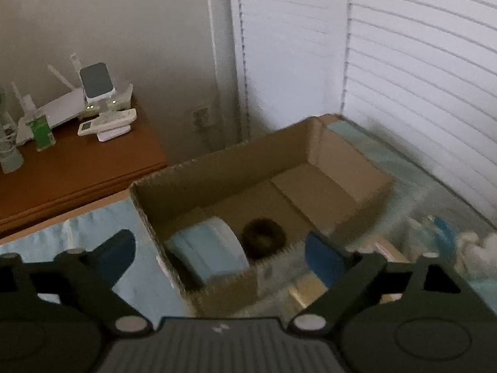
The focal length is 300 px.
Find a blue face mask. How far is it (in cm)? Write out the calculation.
Pixel: (210, 249)
Edge pixels: (182, 263), (237, 239)
Size in the image = sqrt((237 - 182)**2 + (263 - 239)**2) = 60 px
Physical size ~ 5.3 cm
Depth = focal length * physical size / size in the image = 300 * 5.3 / 60 = 26.5 cm
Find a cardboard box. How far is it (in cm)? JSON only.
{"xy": [310, 143], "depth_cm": 36.6}
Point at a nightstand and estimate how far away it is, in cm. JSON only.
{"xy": [61, 174], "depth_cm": 52.8}
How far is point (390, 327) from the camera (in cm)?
5.3
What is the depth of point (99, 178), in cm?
51.1
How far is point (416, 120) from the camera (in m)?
0.359
